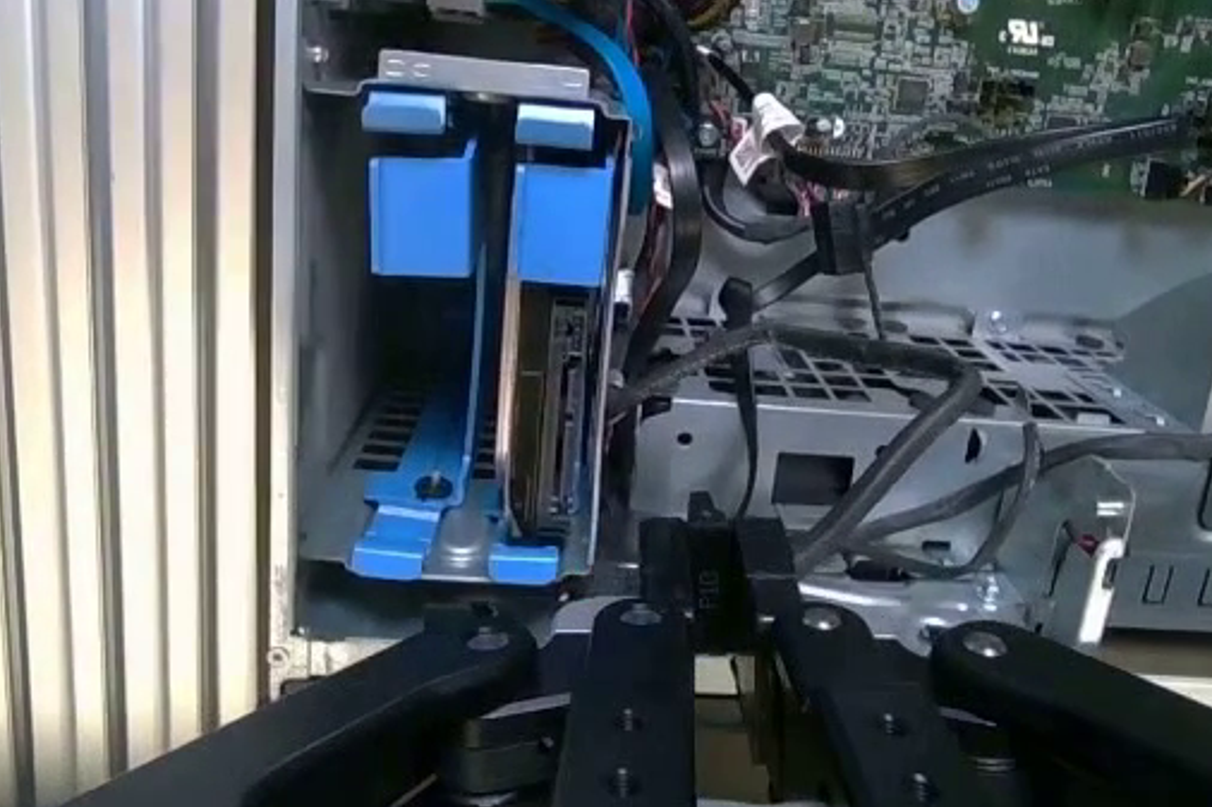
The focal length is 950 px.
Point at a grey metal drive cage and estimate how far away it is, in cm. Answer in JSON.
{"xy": [494, 70], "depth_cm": 19.9}
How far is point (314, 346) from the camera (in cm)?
23.1
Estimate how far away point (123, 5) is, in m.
0.34
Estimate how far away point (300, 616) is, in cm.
21.5
